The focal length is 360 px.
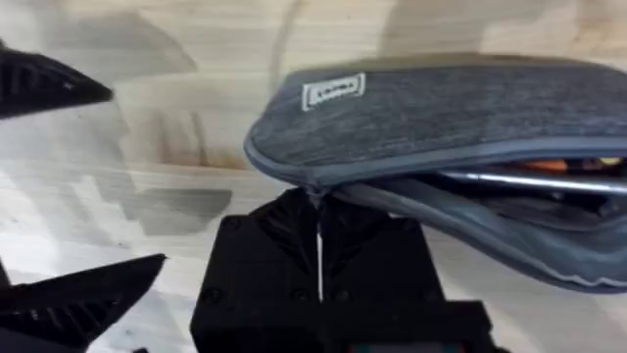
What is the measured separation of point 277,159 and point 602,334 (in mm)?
288

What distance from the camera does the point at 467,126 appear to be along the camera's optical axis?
0.15 m

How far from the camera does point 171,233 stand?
1.060 ft

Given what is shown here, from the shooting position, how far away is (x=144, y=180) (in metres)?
0.31

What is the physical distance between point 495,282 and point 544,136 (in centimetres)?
17.9

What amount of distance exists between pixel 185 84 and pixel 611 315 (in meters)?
0.36

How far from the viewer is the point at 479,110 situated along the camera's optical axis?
0.16 m

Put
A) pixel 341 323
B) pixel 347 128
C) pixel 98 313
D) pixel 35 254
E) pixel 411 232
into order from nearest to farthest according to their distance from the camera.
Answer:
pixel 341 323 < pixel 411 232 < pixel 347 128 < pixel 98 313 < pixel 35 254

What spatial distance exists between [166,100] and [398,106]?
18.9cm

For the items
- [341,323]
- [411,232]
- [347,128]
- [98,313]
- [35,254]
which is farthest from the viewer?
[35,254]

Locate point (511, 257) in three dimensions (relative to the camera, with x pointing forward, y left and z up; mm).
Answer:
(173, -94, -42)

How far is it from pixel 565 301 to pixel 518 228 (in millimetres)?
134

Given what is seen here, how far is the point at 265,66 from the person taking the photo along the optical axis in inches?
9.95

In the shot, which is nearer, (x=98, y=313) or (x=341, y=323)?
(x=341, y=323)

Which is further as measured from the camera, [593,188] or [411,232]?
[593,188]

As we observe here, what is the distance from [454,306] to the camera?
3.90 inches

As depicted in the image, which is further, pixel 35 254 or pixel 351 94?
pixel 35 254

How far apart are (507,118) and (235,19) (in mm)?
186

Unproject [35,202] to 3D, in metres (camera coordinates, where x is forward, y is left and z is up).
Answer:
(0.343, 0.271, -0.030)

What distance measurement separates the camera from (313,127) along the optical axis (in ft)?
0.62

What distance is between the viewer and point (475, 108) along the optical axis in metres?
0.16

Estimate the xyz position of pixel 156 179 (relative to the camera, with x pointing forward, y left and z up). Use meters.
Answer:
(0.306, 0.138, -0.007)

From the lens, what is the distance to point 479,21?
216mm
